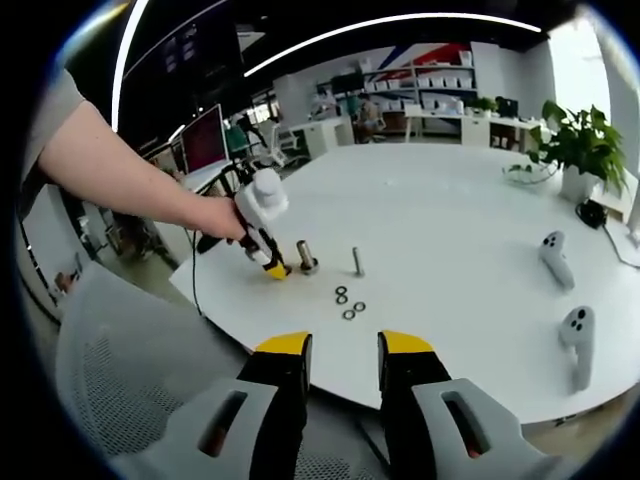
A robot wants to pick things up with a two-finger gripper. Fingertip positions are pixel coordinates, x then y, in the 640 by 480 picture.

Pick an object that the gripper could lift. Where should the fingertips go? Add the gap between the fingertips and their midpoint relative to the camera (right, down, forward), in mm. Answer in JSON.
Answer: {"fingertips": [[292, 261], [320, 251]], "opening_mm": 55, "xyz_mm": [-54, 27, 384]}

